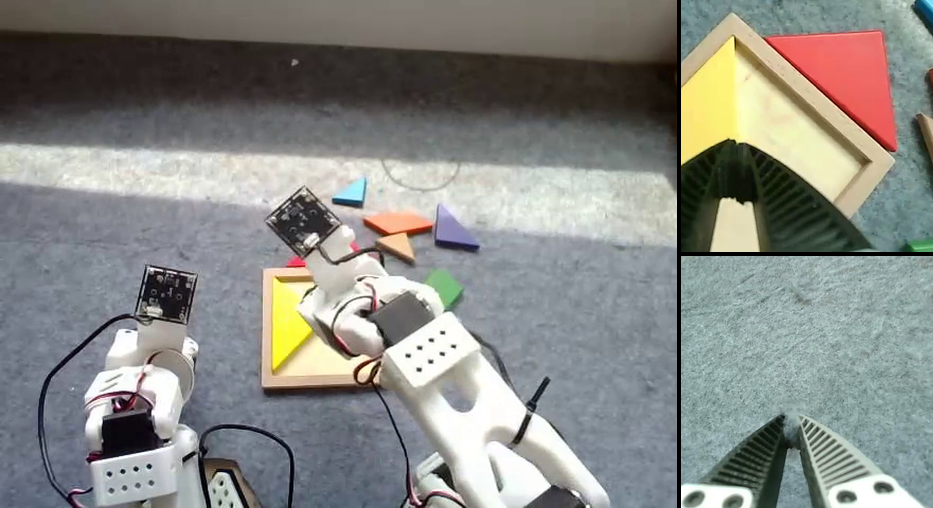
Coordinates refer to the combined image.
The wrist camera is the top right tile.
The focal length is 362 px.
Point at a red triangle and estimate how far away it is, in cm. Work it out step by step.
Location: (848, 73)
Endpoints: (827, 96), (883, 34)
Size in the image = sqrt((883 - 827)^2 + (96 - 34)^2) = 84 px
Physical size: about 5.0 cm
Depth = focal length * physical size / size in the image = 362 * 5.0 / 84 = 21.5 cm
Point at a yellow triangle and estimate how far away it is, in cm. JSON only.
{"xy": [683, 125], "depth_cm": 18.8}
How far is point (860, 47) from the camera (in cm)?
20.7
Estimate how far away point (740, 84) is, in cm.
20.1
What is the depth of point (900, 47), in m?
0.22
